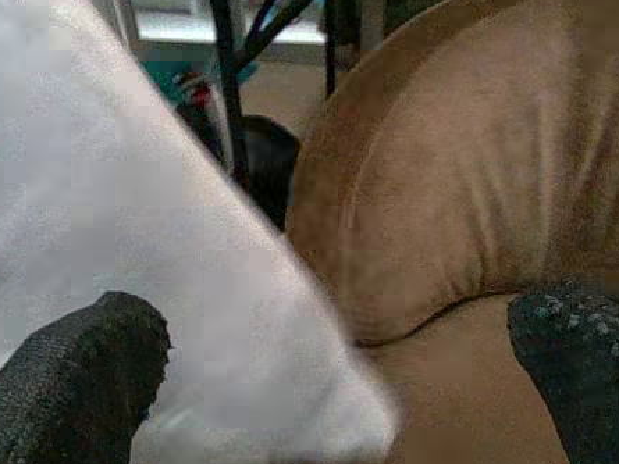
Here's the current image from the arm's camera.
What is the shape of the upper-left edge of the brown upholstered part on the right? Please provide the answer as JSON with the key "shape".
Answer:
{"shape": "curved"}
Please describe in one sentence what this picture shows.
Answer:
The picture shows a white, smooth-surfaced item held near two dark, textured gripper fingers, with brown upholstered furniture on the right and dark objects in the background.
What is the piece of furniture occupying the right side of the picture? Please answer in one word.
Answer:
Sofa
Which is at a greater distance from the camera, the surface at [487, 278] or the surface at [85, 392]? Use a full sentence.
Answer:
Measured from the camera, the farther of the surface at [487, 278] and the surface at [85, 392] is the surface at [487, 278].
